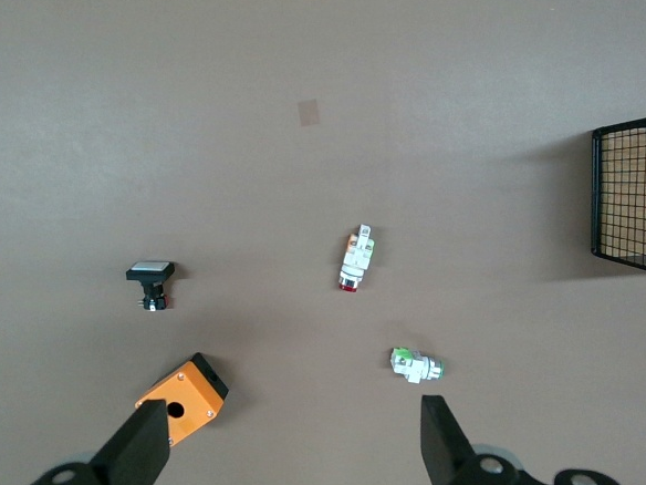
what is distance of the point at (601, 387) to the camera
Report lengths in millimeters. 567 millimeters or so.
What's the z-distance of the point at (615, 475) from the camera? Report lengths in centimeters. The depth is 58.5 centimeters.
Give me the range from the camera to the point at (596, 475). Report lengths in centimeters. Maybe 9.6 centimeters.
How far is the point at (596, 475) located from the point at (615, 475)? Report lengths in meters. Roughly 0.654 meters.
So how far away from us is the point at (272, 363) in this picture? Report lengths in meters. That's 0.574 meters.
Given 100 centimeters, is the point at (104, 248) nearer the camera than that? yes
